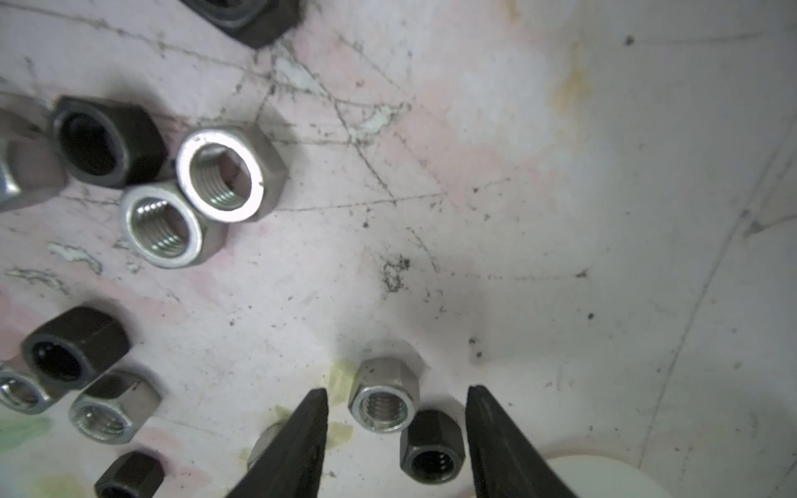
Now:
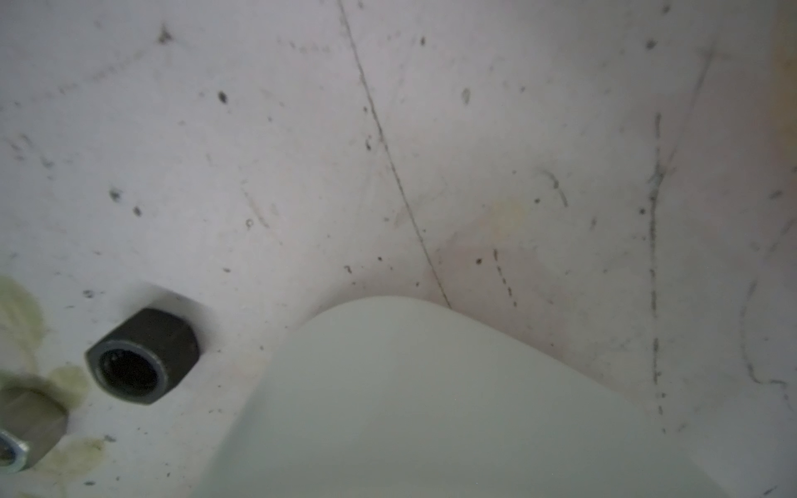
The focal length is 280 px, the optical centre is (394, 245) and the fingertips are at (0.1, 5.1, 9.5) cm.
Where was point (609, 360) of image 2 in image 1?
out of view
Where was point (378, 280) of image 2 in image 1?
[605, 440]
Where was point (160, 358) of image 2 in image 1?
[458, 455]
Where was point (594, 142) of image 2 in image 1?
out of view
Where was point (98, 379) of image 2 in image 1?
[407, 468]
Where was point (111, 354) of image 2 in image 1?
[426, 454]
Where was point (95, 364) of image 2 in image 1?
[411, 459]
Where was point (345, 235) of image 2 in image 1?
[605, 410]
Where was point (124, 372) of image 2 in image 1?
[427, 464]
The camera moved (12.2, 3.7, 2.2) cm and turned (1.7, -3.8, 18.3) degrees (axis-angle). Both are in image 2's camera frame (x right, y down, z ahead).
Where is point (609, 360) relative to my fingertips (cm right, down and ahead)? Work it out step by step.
Match in image 1: out of view, so can't triangulate
Depth: about 10.0 cm
Right of the camera: about 7.7 cm
Down from the camera: about 3.8 cm
Offset = (right, down, depth) - fingertips = (7.7, 3.8, 10.0) - (0.1, 5.1, 9.5) = (7.6, -1.3, 0.5) cm
Would closing now pinch that exact spot? no
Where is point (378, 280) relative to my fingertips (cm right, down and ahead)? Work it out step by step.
Match in image 1: (605, 440)
Lens distortion: small
Corrected for the turn = (605, 440) rotated by (-1.7, 3.8, -18.3) degrees = (697, 379)
Shift in x = 697 - 378 = 319 px
Pixels from centre = 697 - 394 = 303 px
Depth = (focal length * move right - pixels from centre * move ahead) / shift = (280 * 12.2 - 303 * 2.2) / 319 = (3416 - 666.6) / 319 = 2749.4 / 319 = 8.6 cm
Right of the camera = (x - centre x) * depth / focal length = (378 - 394) * 8.6 / 280 = -0.5 cm
Down from the camera = (y - centre y) * depth / focal length = (280 - 245) * 8.6 / 280 = 1.1 cm
Offset = (right, down, depth) - fingertips = (-0.5, 1.1, 8.6) - (0.1, 5.1, 9.5) = (-0.6, -4.0, -0.9) cm
Would closing now pinch that exact spot? no
